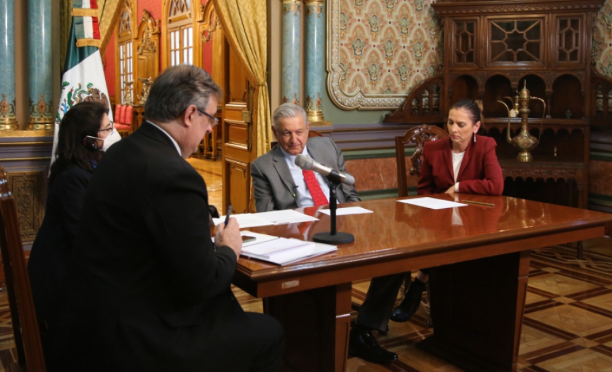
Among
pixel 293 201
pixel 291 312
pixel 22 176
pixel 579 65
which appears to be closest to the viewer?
pixel 291 312

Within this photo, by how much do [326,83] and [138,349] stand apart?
3980 mm

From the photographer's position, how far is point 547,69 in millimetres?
5168

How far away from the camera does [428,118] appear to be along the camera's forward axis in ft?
18.2

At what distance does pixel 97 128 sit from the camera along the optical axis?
8.32ft

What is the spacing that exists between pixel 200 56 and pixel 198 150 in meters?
1.94

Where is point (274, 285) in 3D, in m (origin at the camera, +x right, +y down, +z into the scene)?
(-0.10, 0.30, 1.78)

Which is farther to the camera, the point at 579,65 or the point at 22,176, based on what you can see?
the point at 579,65

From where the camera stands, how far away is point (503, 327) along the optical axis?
8.79 ft

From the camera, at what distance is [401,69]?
5.60 meters

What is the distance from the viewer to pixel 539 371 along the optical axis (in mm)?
2670

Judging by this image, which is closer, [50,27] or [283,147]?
[283,147]

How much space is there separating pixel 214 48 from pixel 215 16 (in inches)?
21.9

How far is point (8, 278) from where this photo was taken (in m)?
1.61

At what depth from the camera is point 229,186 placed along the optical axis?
18.6 feet

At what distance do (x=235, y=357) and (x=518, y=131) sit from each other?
14.3ft

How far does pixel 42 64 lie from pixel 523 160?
12.5 feet

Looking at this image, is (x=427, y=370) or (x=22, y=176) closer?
(x=427, y=370)

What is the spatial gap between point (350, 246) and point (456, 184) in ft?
4.85

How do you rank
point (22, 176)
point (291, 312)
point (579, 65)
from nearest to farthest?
1. point (291, 312)
2. point (22, 176)
3. point (579, 65)

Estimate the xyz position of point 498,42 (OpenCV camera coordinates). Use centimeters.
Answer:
(171, -128, 532)

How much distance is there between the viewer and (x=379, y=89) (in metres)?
5.52

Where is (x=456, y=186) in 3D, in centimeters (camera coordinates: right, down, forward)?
(84, 0, 333)
